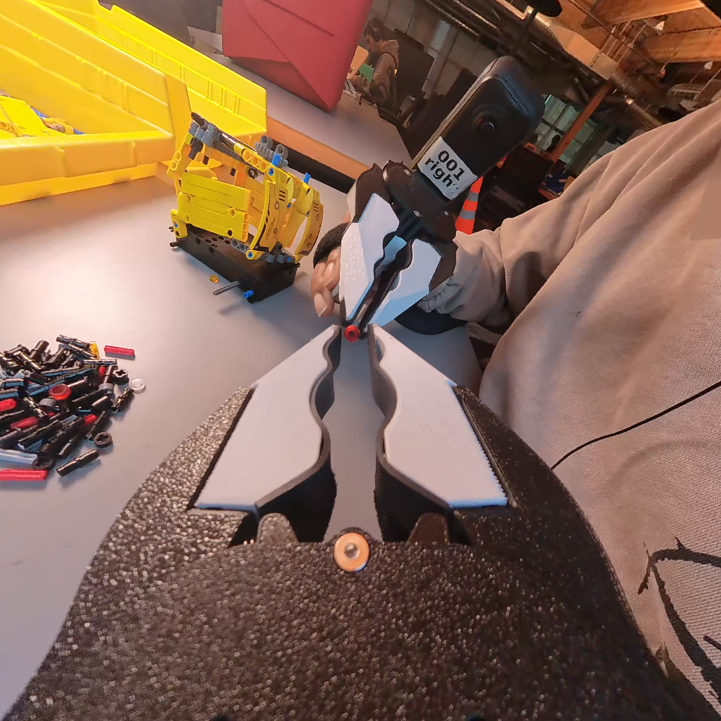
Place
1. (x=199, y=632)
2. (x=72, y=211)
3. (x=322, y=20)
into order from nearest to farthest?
(x=199, y=632), (x=72, y=211), (x=322, y=20)

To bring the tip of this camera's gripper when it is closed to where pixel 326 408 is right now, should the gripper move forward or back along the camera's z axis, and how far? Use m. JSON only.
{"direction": "back", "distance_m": 0.047}

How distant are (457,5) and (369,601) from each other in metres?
6.77

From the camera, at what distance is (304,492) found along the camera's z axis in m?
0.07

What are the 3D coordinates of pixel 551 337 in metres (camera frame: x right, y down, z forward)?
(0.156, -0.019, 0.248)

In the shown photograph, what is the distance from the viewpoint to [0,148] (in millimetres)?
213

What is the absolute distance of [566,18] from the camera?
441.1 cm

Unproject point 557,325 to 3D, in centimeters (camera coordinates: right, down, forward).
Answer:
(16.3, -2.9, 25.1)

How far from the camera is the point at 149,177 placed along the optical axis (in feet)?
1.20

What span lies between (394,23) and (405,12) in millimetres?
227

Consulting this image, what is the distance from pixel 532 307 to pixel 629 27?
23.535 ft

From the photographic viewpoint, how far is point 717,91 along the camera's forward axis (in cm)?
391.3

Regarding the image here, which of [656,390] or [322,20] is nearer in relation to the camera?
[656,390]

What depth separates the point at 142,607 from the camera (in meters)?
0.05

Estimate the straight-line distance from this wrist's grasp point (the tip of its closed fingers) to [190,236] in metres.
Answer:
0.23

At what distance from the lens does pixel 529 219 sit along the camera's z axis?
37.4cm

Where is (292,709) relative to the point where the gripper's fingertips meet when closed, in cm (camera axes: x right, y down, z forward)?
(-0.8, 5.7, -11.5)

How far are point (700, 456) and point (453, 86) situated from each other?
1.38 metres

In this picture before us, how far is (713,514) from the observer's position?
0.463 feet

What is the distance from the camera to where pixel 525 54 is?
14.712ft

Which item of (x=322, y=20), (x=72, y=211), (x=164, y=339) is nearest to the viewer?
(x=164, y=339)

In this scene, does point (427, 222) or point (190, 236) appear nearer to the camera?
point (427, 222)

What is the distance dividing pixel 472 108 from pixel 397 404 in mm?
200

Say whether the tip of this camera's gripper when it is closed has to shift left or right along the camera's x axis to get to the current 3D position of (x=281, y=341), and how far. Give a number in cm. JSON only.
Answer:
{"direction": "left", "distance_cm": 7.1}

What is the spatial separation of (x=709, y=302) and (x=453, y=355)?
0.22m

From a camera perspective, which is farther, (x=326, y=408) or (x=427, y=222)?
(x=427, y=222)

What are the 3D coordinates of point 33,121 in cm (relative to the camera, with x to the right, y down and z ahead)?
(-33.7, -24.7, 31.2)
